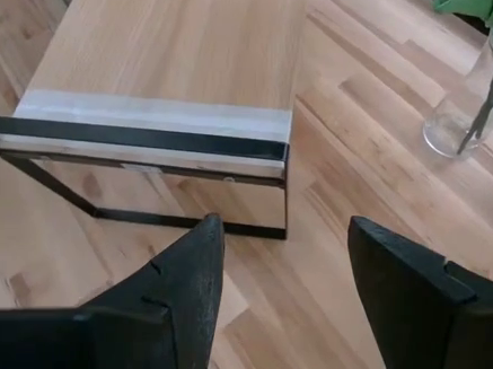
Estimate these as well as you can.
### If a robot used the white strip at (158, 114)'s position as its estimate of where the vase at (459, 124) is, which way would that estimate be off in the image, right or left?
left

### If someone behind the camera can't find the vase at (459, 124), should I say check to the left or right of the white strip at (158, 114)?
right

